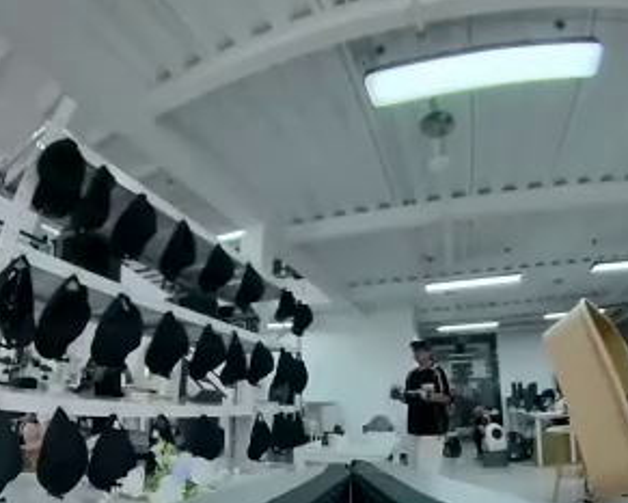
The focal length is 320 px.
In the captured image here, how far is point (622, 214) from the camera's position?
2767 mm

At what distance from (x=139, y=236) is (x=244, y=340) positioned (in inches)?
33.78

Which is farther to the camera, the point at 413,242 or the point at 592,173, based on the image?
the point at 413,242

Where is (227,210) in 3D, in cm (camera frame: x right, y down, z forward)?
(-74.8, -36.5, 283.4)

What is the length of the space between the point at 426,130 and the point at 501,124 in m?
0.818

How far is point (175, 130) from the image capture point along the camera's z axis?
220.4 centimetres

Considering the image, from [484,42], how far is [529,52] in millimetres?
411

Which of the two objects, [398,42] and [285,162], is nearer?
[398,42]

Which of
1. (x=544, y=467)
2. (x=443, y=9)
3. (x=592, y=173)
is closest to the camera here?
(x=443, y=9)

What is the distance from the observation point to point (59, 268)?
0.902m

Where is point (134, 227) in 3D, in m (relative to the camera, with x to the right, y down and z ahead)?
(-0.662, -0.101, 1.151)

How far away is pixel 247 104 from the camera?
213.7 cm

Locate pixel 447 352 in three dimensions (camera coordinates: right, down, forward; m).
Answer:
(2.232, 1.658, 4.983)

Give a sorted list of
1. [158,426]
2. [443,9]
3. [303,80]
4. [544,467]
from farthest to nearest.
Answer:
[544,467] > [303,80] > [443,9] > [158,426]

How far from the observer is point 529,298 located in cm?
457.0

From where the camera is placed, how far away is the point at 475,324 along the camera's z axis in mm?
4740

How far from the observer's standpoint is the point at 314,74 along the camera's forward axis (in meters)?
1.925

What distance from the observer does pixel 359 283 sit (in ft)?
16.318

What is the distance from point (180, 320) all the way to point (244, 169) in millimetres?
1697

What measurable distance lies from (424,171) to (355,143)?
0.667 m

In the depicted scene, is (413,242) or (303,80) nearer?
(303,80)

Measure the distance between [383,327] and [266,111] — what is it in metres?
4.006

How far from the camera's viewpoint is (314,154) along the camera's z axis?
8.426 feet
